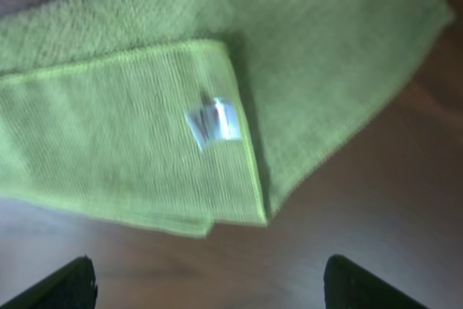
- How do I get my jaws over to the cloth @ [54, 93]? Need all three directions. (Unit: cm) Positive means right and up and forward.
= (-8.4, 3.9, 9.7)
